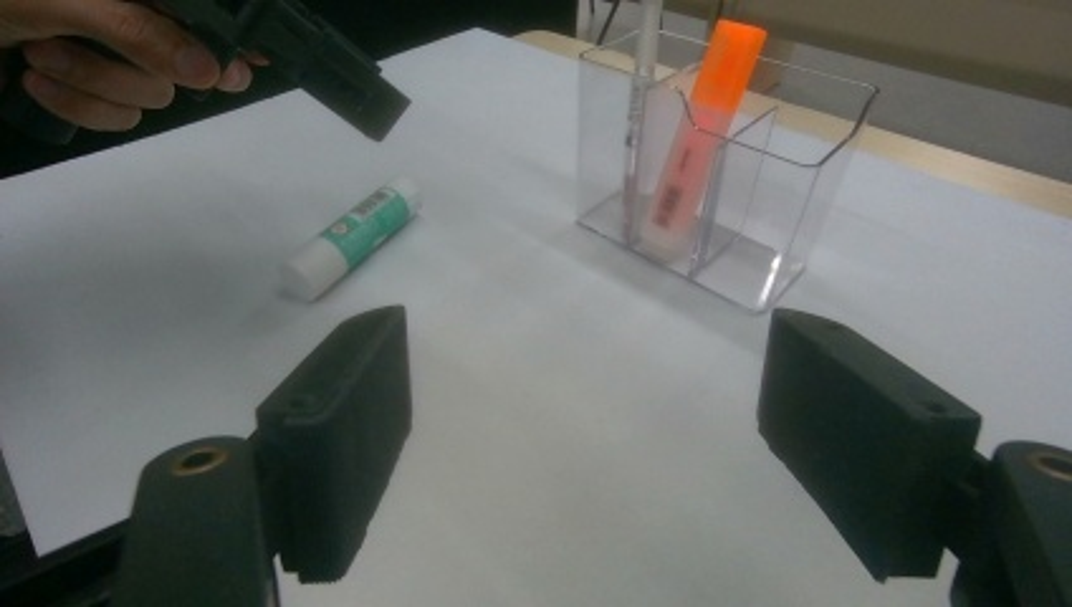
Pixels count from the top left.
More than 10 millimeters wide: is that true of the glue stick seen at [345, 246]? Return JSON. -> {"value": true}
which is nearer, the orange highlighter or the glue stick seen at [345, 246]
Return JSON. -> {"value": "orange highlighter"}
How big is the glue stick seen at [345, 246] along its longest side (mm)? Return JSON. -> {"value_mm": 98}
